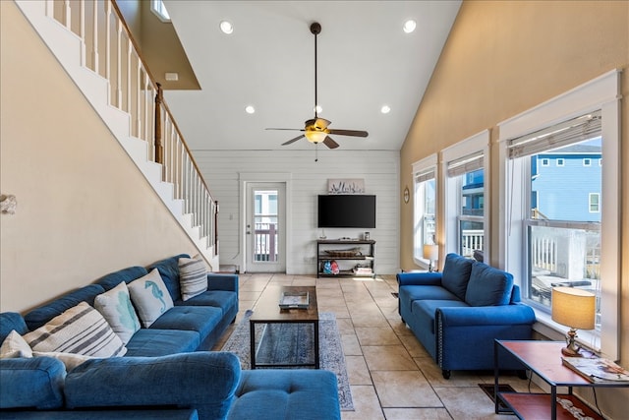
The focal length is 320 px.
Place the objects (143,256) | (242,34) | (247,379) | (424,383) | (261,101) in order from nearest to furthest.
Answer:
1. (247,379)
2. (424,383)
3. (143,256)
4. (242,34)
5. (261,101)

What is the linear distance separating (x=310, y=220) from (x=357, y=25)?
3.78 meters

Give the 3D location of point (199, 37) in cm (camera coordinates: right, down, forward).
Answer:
(-166, -247, 455)

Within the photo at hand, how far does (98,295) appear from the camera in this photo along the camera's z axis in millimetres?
2309

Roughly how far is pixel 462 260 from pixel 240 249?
4635 mm

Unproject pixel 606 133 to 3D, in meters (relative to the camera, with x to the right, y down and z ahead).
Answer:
(1.86, -0.49, 2.02)

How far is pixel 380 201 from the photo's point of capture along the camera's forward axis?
22.3 feet

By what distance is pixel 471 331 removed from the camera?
8.61ft

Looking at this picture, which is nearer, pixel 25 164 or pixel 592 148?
pixel 25 164

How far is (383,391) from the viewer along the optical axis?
2.47 metres

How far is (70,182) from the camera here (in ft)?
7.73

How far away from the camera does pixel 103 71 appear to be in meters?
3.96

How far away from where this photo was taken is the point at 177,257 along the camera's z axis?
380 centimetres

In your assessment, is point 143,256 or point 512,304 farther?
point 143,256

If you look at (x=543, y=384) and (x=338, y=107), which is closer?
(x=543, y=384)

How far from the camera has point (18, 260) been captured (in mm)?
1948

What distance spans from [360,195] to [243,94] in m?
3.04

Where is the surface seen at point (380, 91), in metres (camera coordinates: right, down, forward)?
(1.11, -1.98, 5.32)

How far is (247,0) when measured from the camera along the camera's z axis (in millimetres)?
4098

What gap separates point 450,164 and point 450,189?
1.17 feet

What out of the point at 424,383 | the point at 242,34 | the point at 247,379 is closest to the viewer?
the point at 247,379

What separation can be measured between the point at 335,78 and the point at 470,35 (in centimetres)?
198

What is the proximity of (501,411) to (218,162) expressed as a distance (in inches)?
245
